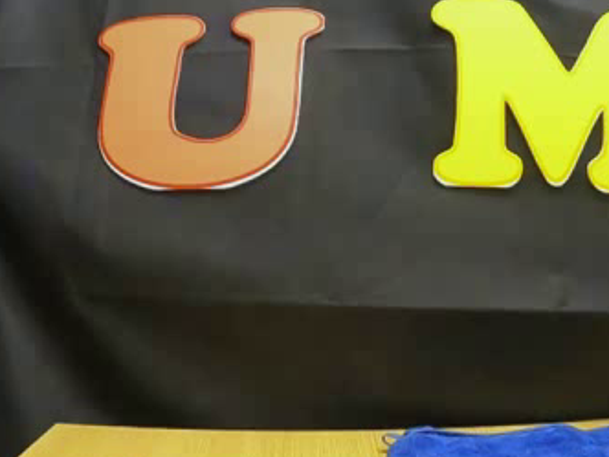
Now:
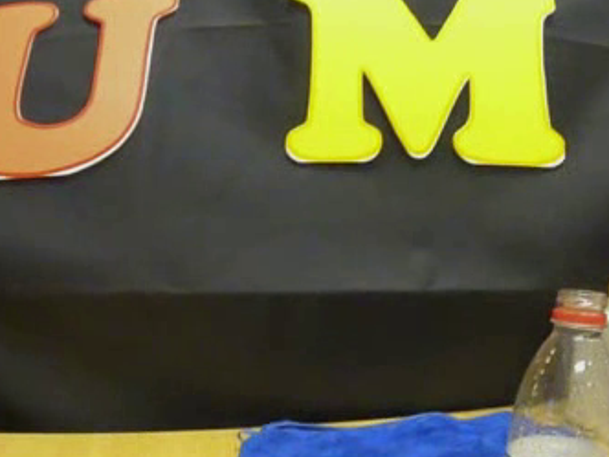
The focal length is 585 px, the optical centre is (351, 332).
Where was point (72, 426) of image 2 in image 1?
[221, 423]
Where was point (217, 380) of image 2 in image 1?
[370, 388]
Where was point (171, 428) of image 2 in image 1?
[318, 429]
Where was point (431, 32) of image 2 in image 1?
[568, 63]
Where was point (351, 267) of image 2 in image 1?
[494, 286]
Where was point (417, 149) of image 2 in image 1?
[555, 177]
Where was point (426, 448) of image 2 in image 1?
out of view
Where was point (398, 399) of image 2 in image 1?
[527, 408]
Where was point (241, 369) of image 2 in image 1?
[387, 377]
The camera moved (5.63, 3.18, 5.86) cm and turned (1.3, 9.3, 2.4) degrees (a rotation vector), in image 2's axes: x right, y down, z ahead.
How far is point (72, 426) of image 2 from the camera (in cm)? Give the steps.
In image 1: (221, 423)
Lens distortion: too large to triangulate
Depth ~ 64.6 cm
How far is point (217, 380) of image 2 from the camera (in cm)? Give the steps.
In image 1: (370, 388)
Lens distortion: too large to triangulate
Depth ~ 66.5 cm
